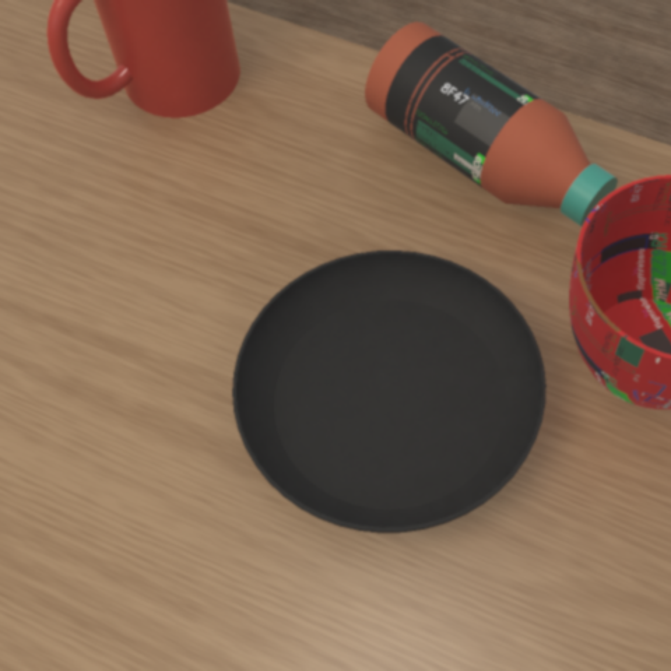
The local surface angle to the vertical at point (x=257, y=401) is 49 deg.
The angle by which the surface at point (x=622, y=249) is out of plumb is 14 deg.
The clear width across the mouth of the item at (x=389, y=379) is 14.1 cm.
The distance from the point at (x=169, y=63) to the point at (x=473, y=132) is 16.9 cm.
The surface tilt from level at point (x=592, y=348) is 83 deg.
